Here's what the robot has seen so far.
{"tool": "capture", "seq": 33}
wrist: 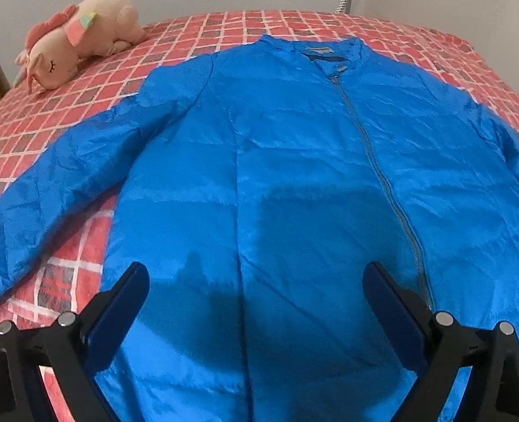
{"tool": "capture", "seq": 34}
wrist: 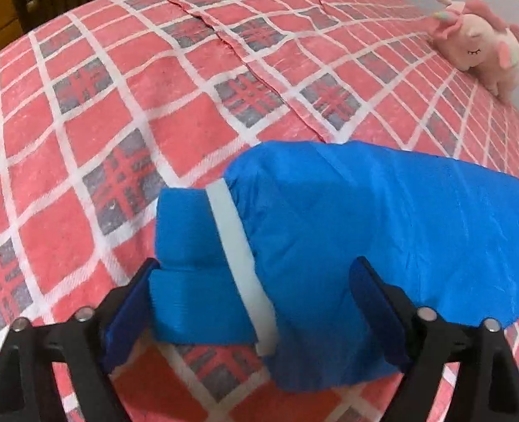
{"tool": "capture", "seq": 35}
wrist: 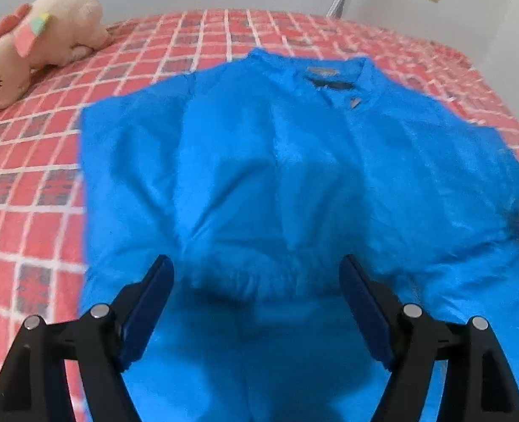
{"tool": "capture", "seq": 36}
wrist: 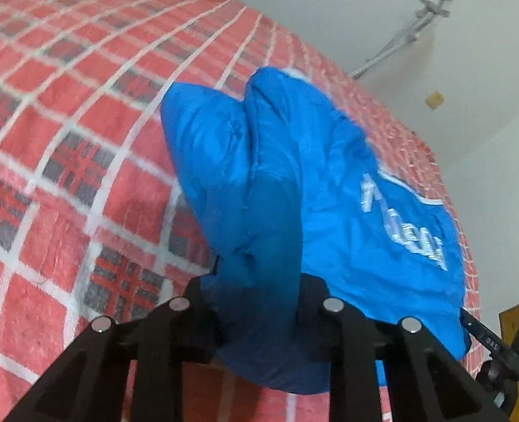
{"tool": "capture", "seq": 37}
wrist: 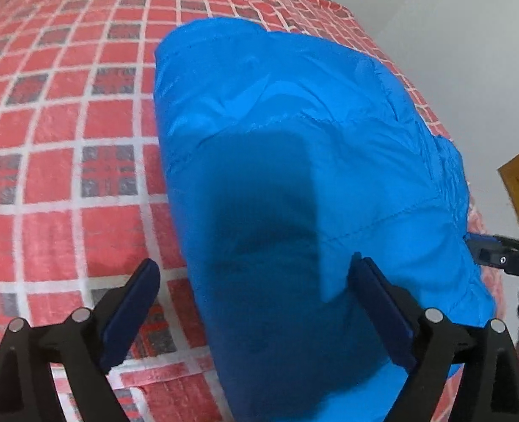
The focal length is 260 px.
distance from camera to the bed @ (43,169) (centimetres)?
13.5
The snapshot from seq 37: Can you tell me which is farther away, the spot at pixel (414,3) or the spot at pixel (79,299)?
spot at pixel (414,3)
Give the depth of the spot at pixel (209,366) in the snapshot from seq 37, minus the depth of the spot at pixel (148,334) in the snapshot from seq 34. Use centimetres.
3.2
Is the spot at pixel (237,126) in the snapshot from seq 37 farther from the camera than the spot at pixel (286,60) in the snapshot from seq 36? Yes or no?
no
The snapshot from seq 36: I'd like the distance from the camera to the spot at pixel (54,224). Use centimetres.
11.2
